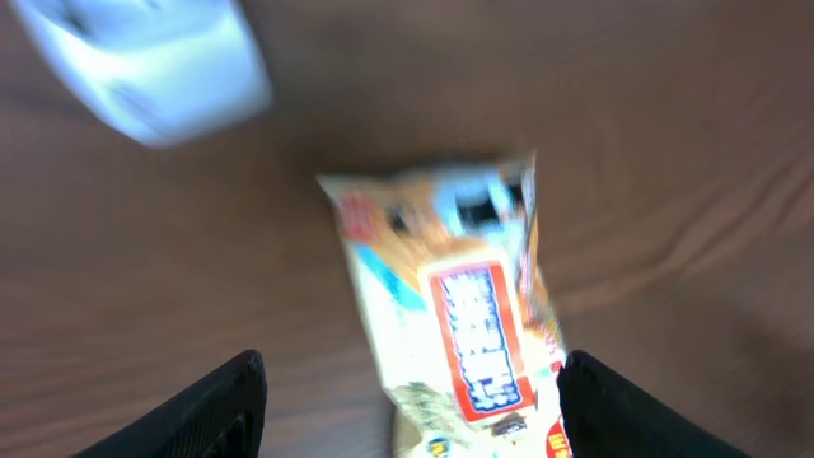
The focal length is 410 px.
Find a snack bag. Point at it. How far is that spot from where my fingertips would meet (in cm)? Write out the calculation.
Where the fingertips would meet: at (406, 376), depth ~ 9.5 cm
Snack bag: at (439, 224), depth ~ 23.8 cm
Ahead = object depth - fingertip depth = 23.8 - 9.5 = 14.3 cm
Right of the fingertips ~ 1.8 cm
Down from the fingertips ~ -3.7 cm
Distance = sqrt(ahead**2 + right**2 + down**2) = sqrt(14.3**2 + 1.8**2 + (-3.7)**2) = 14.9 cm
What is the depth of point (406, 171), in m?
0.291
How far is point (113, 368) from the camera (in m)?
0.231
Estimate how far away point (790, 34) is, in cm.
39.3
